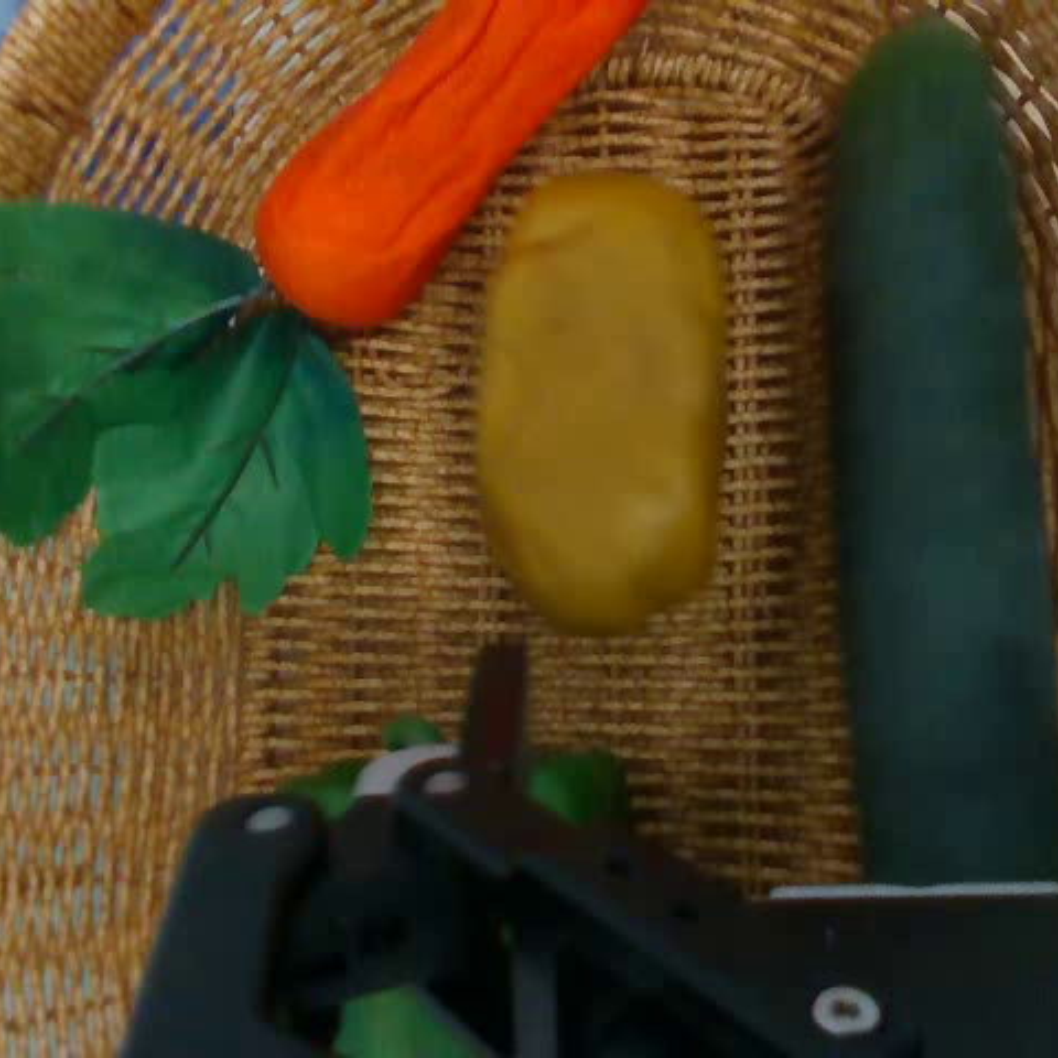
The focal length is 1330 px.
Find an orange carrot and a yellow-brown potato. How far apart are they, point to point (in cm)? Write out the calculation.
Orange carrot: at (364, 210), depth ≈ 28.5 cm
Yellow-brown potato: at (605, 329), depth ≈ 26.2 cm
Offset across the image ≈ 5.9 cm
Depth offset = 28.5 - 26.2 = 2.3 cm
Total distance = √(offset across the image² + depth offset²) = √(5.9² + 2.3²) = 6.3 cm
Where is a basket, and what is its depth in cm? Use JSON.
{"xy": [60, 739], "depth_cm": 29.1}
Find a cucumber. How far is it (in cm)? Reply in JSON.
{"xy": [942, 552], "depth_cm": 23.3}
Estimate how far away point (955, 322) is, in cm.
24.5
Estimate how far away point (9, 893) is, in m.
0.279
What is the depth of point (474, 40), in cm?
27.1
